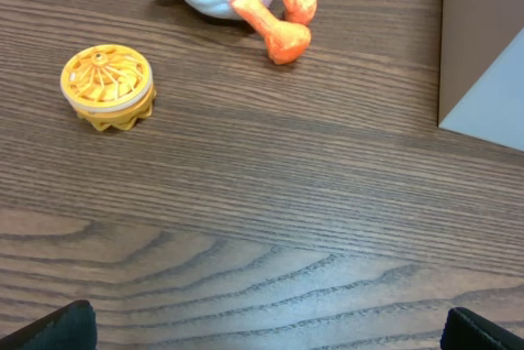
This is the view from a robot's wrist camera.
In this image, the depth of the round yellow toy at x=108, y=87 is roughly 7.9 inches.
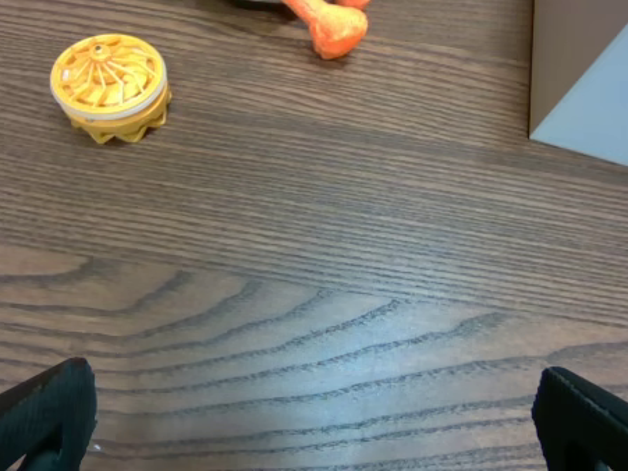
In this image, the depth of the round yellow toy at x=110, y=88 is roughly 7.9 inches.
